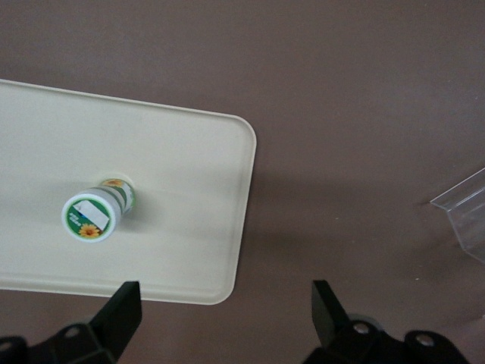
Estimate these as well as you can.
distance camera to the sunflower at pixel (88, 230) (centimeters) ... 30
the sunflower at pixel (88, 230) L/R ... left
